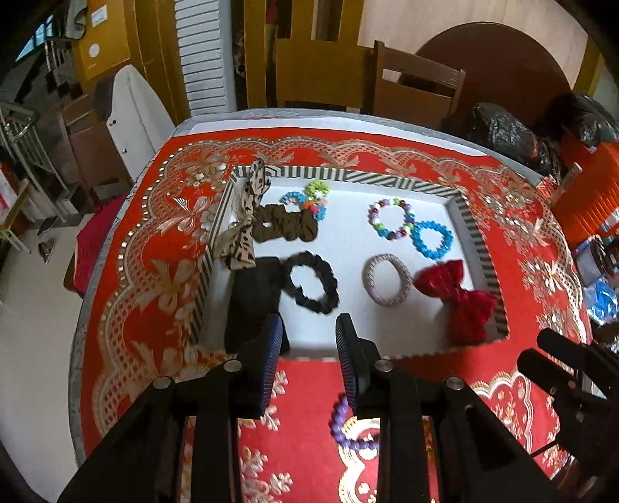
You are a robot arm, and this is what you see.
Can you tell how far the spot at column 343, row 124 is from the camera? Roughly 43 centimetres
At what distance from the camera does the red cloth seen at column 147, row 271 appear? Roughly 24 centimetres
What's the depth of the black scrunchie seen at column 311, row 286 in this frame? Roughly 24 centimetres
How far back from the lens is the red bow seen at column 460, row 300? Roughly 22 centimetres
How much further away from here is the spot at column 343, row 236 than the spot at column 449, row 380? Roughly 22 centimetres
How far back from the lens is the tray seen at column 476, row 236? Roughly 27 centimetres
